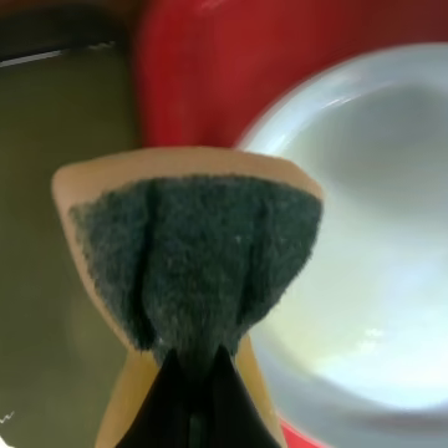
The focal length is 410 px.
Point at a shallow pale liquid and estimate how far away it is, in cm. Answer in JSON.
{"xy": [423, 305], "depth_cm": 19.5}
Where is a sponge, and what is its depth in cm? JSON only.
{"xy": [197, 240], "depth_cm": 8.6}
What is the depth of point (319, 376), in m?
0.20
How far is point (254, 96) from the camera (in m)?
0.20
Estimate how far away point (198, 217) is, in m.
0.09
